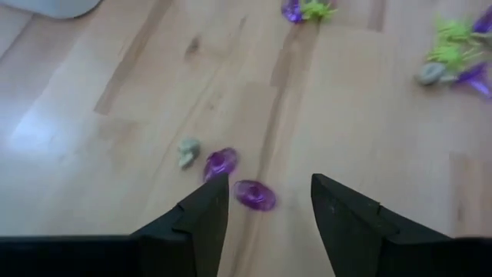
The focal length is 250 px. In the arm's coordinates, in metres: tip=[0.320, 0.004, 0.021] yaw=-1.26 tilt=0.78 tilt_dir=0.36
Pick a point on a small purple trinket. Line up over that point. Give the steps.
Small purple trinket: pixel (254, 195)
Spot straight below the gripper: (269, 198)
Offset right in the image: about -0.008 m
Offset up in the image: about 0.001 m
Image right, in the arm's axes = (cos(yaw), sin(yaw)) = (cos(-1.26), sin(-1.26)) = (0.306, -0.952)
Image up, in the arm's axes = (-sin(yaw), cos(yaw)) = (0.952, 0.306)
Move = offset right * image right + offset up * image up = -0.008 * (0.306, -0.952) + 0.001 * (0.952, 0.306) = (-0.001, 0.008) m
Target = tip + move = (0.320, 0.004) + (-0.001, 0.008) = (0.319, 0.012) m
Length of the move = sqrt((-0.001)^2 + 0.008^2) = 0.008 m
Lined up before the move (within 0.02 m)? 0.008 < 0.02, so yes
